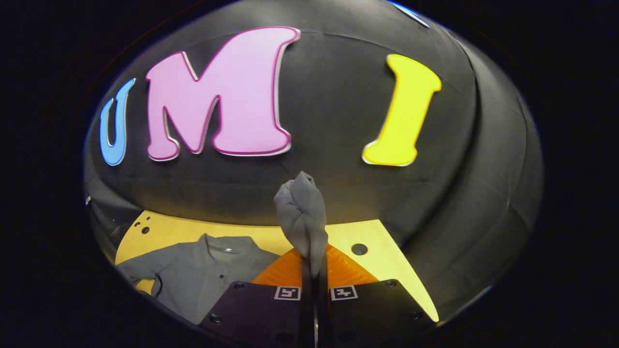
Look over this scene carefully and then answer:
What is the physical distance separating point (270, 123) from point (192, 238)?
0.539 metres

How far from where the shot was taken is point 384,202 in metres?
0.489

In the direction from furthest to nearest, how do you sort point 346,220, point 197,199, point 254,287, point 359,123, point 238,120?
1. point 346,220
2. point 197,199
3. point 359,123
4. point 238,120
5. point 254,287

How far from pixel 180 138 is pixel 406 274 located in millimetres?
734

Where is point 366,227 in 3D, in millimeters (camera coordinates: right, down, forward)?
(213, 218, 542)

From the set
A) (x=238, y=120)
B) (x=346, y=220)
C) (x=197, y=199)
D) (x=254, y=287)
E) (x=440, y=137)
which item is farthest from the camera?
(x=346, y=220)

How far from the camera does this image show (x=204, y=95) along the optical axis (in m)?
0.200

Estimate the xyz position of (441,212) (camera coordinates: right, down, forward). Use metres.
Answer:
(0.490, 0.149, 0.413)

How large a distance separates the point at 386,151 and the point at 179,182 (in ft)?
1.833

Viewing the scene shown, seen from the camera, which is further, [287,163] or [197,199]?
[197,199]

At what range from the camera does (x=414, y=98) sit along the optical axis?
0.792ft

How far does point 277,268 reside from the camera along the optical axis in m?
0.096

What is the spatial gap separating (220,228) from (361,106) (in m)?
0.615

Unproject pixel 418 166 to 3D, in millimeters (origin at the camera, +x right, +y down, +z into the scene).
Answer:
(322, -37, 384)

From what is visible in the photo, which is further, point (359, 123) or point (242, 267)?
point (242, 267)

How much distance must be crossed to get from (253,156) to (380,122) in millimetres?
277

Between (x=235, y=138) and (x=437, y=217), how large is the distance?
69.6 centimetres

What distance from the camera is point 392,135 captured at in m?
0.303

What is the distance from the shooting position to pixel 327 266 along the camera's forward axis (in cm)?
10.1

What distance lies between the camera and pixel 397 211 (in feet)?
1.736

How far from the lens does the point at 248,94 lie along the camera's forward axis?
0.725 ft

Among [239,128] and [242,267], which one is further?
[242,267]

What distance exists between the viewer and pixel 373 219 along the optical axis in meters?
0.558
